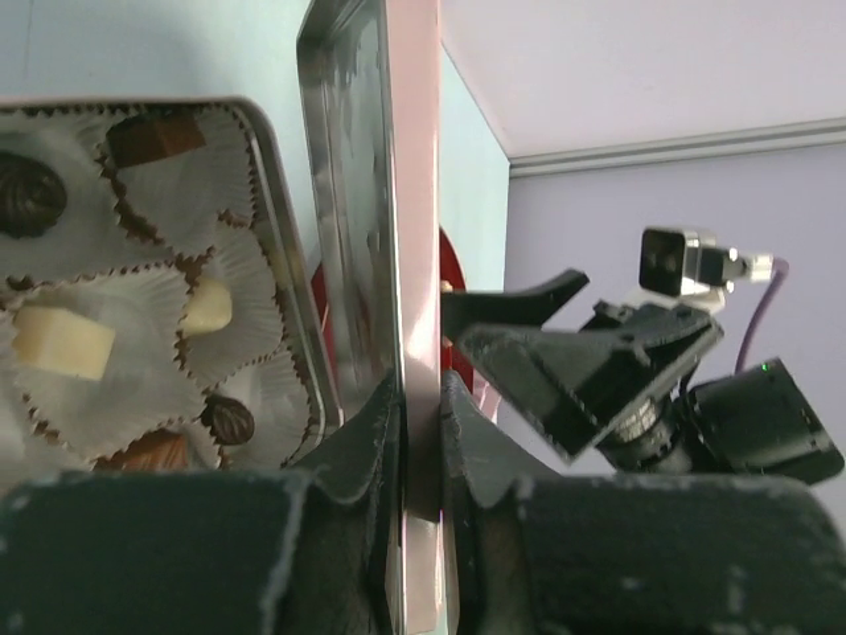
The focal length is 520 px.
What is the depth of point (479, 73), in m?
0.651
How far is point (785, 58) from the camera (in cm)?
59.8
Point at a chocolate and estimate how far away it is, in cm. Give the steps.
Location: (33, 195)
Opposite edges: (33, 160), (33, 237)
Span in the image = 237 - 160 = 77 px
Actual span ~ 2.6 cm
Depth = focal length * actual span / span in the image = 520 * 2.6 / 77 = 17.6 cm
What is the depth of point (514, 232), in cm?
89.1
